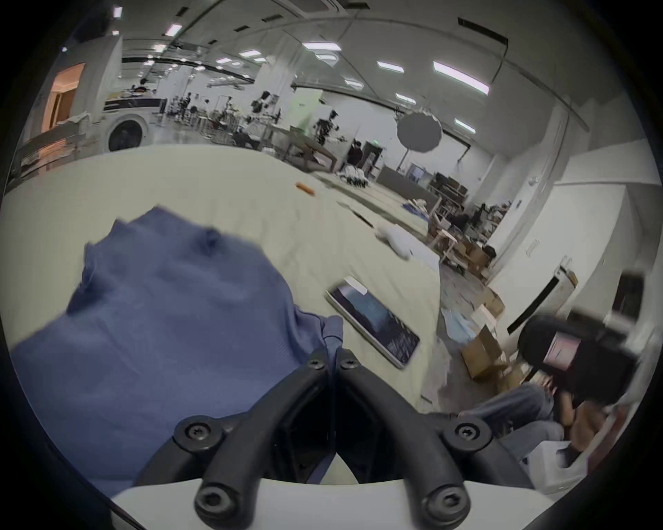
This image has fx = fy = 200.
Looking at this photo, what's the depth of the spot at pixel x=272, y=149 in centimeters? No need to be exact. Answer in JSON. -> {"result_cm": 390}
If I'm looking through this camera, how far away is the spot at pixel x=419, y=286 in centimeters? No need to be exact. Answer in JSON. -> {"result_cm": 42}
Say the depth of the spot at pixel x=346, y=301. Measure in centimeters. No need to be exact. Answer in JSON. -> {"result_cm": 26}
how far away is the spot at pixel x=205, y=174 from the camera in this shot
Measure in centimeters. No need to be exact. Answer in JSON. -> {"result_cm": 42}
